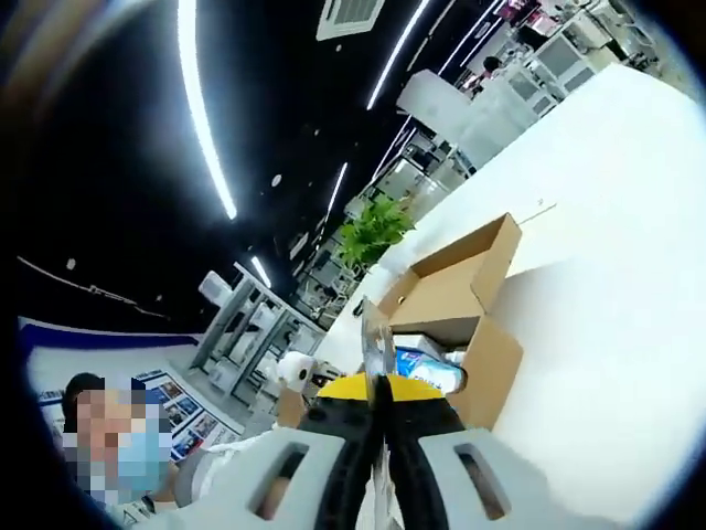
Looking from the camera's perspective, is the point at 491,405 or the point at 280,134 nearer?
the point at 491,405

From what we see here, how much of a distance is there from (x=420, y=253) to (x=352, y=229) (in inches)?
12.05

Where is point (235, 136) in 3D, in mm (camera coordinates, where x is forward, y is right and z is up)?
(1835, -1454, 1407)

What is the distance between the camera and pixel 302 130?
2.819 m

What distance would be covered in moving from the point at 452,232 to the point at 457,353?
0.565 metres

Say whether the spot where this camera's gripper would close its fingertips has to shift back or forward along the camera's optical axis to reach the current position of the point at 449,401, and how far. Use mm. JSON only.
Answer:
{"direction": "forward", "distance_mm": 48}

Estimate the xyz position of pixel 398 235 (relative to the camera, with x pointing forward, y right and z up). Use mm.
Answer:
(909, 102, 133)

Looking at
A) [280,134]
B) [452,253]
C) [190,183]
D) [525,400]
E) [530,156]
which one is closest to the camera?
[525,400]

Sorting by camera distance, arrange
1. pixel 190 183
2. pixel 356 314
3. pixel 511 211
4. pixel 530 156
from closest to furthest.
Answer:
pixel 511 211, pixel 530 156, pixel 356 314, pixel 190 183

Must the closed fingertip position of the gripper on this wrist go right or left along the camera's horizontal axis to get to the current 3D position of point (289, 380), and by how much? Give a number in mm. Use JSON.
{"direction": "left", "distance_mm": 159}

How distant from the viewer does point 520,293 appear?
0.303m

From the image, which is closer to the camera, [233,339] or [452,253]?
[452,253]

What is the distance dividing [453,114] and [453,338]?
235.96 inches

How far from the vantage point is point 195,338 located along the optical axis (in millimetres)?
2791

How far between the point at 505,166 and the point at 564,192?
0.444 metres

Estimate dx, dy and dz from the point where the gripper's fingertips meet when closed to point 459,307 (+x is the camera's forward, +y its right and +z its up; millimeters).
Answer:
(156, 100, 6)

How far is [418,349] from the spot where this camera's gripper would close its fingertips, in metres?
0.253

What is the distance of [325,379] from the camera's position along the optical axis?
1.377 ft

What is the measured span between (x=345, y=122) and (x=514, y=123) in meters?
3.654

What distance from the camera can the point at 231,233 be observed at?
2974 mm

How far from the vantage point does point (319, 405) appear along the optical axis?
73 millimetres

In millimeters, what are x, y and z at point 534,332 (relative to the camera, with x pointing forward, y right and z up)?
(233, 202, -80)

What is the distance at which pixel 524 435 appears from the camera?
14.8cm

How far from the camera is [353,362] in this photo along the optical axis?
785 millimetres

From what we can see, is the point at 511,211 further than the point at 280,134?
No

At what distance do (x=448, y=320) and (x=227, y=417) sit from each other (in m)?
2.513

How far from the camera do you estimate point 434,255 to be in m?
0.464
